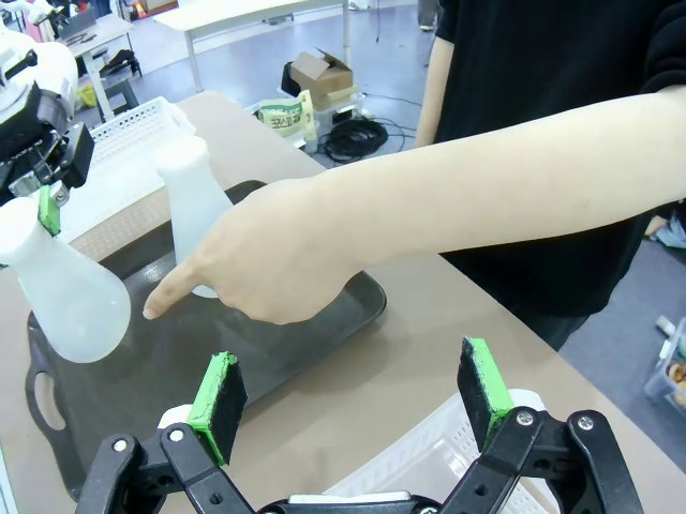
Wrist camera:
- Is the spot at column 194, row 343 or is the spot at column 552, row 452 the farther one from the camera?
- The spot at column 194, row 343
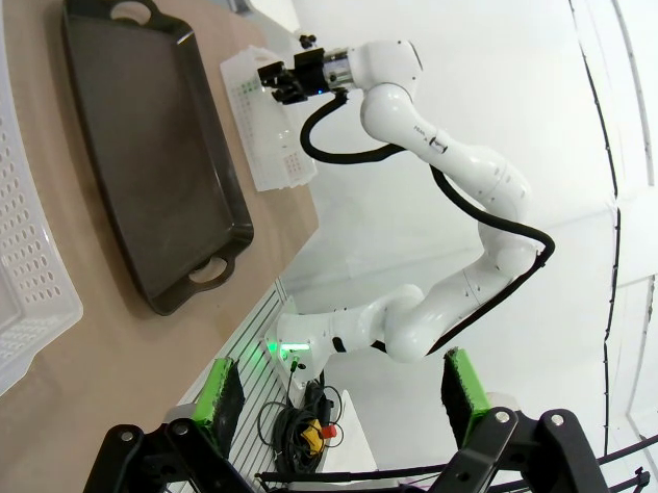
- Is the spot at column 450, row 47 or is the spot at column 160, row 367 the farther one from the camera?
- The spot at column 450, row 47
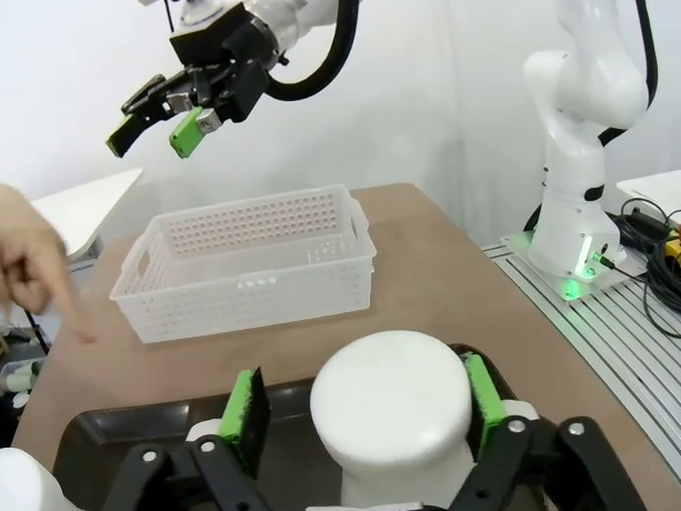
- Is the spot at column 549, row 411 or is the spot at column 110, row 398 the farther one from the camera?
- The spot at column 110, row 398
